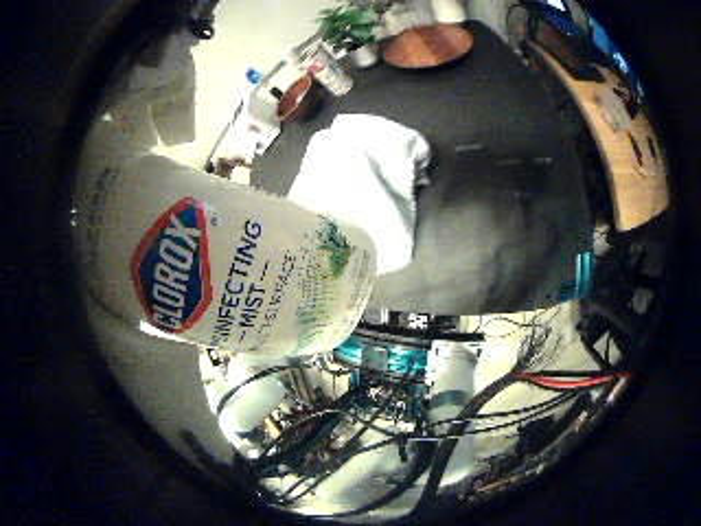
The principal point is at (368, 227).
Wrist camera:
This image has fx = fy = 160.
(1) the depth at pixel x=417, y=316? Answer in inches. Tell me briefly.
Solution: Pixel x=417, y=316 appears at a camera distance of 16.2 inches.
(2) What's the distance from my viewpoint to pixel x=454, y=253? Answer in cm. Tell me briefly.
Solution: From the lens, pixel x=454, y=253 is about 27.8 centimeters away.
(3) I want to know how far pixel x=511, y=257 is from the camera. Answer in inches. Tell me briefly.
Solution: Along the camera's viewing axis, pixel x=511, y=257 is 9.0 inches out.
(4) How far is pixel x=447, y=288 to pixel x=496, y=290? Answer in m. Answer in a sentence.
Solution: A straight line from pixel x=447, y=288 to pixel x=496, y=290 would be 0.091 meters long.
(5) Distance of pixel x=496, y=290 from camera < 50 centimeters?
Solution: Yes.
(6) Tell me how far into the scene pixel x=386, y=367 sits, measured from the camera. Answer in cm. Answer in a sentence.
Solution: In this image, the depth of pixel x=386, y=367 is roughly 37.8 centimeters.
